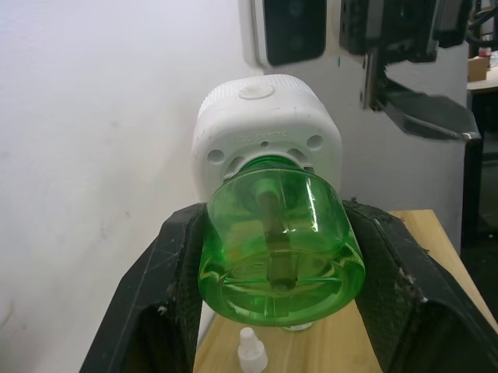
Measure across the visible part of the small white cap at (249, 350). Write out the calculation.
True size ≈ 2.5 cm
Endpoints: (237, 350), (264, 350)
Apparent size = 264 - 237 = 27 px
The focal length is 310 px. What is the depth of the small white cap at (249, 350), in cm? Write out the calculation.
Distance from the camera = focal length · true size / apparent size = 310 · 2.5 / 27 = 28.7 cm
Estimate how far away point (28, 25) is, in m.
0.19
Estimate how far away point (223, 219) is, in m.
0.08
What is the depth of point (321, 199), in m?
0.08
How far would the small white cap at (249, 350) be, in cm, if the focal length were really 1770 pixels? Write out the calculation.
Distance from the camera = focal length · true size / apparent size = 1770 · 2.5 / 27 = 163.9 cm
